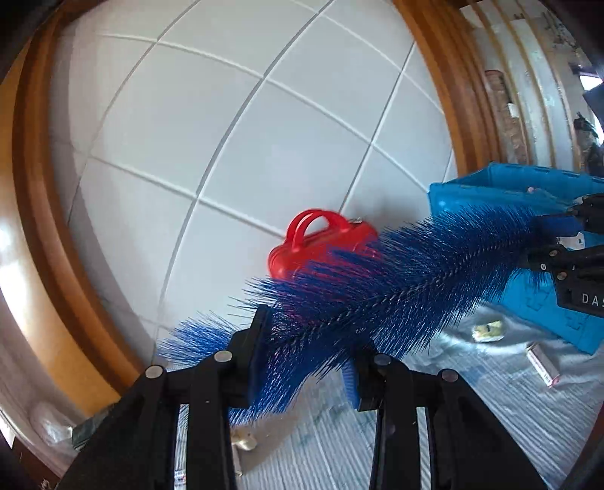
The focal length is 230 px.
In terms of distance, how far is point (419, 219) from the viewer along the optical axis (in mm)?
865

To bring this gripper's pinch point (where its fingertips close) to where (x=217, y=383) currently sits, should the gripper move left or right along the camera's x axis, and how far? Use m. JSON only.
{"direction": "left", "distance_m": 0.026}

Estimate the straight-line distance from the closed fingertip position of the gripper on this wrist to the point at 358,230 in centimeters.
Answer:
46.9

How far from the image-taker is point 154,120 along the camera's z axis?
480 millimetres

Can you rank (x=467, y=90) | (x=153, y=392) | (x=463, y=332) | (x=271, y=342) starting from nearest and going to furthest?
(x=153, y=392) < (x=271, y=342) < (x=463, y=332) < (x=467, y=90)

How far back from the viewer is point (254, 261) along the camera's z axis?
2.255ft

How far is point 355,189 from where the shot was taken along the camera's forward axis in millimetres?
737

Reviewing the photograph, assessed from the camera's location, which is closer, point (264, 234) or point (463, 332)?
point (463, 332)

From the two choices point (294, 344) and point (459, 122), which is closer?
point (294, 344)

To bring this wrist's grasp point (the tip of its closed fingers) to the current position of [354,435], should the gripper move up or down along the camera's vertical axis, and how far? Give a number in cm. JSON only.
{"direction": "down", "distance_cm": 28.2}

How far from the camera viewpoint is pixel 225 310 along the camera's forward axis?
69.4cm

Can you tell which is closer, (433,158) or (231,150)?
(231,150)

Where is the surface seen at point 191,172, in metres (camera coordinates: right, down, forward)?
(-0.305, -0.230, 0.564)

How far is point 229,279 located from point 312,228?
289 millimetres

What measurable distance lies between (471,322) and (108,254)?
39.65 inches

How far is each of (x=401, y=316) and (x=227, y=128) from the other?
656 millimetres

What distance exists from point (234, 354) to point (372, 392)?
5.1 centimetres

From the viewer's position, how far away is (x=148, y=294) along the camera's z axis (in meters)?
0.597

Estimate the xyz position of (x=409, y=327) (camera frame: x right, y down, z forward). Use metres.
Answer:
(0.052, 0.035, 0.100)

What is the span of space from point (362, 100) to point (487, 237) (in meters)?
0.781

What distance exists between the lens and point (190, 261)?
62.2 cm

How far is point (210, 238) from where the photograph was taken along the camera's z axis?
62.8 centimetres

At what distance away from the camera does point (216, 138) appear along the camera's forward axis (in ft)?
1.840

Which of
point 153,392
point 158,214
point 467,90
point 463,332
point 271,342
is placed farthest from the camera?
point 467,90

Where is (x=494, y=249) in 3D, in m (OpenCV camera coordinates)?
(0.114, -0.003, 0.102)

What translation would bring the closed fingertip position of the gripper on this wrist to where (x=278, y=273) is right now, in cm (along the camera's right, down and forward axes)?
(-5.4, 0.8, 41.2)

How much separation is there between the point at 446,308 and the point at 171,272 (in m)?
0.687
